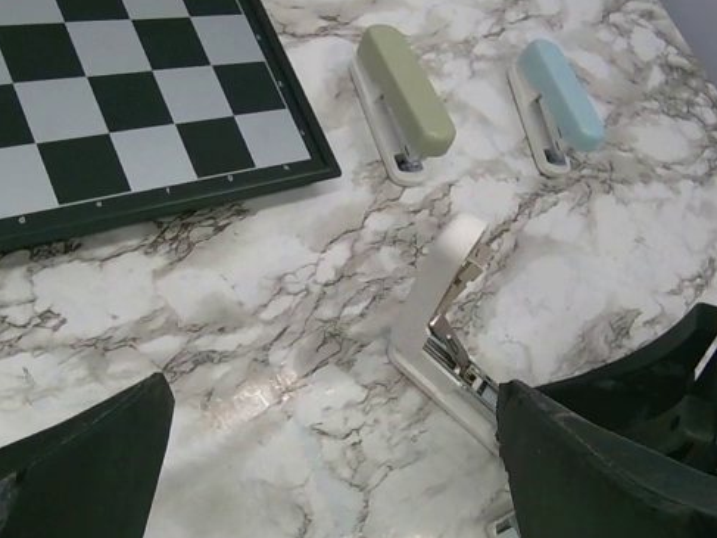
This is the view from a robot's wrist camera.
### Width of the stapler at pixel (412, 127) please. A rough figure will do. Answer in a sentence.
To grasp the stapler at pixel (412, 127), the gripper must open about 2 inches.

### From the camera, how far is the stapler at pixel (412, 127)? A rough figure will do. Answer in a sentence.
The stapler at pixel (412, 127) appears at a camera distance of 14 inches.

